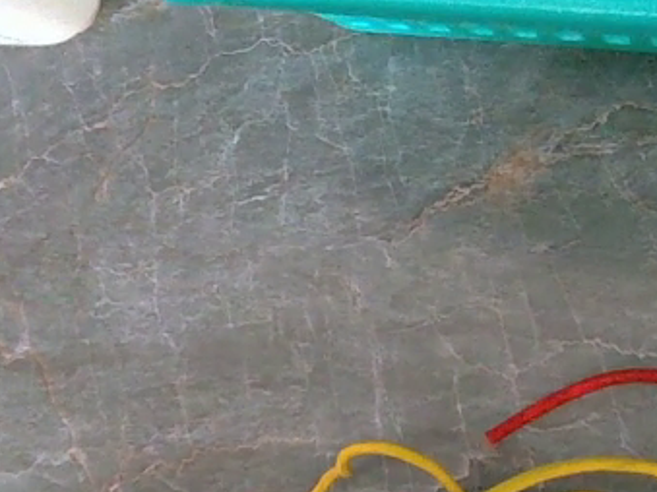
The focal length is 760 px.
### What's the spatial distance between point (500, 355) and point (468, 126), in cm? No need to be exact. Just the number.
6

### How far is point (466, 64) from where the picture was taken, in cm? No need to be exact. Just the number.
20

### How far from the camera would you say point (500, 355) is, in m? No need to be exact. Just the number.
0.18

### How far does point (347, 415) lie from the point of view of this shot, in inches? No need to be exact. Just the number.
8

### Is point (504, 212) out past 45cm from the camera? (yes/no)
No

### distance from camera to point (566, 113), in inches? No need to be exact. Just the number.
7

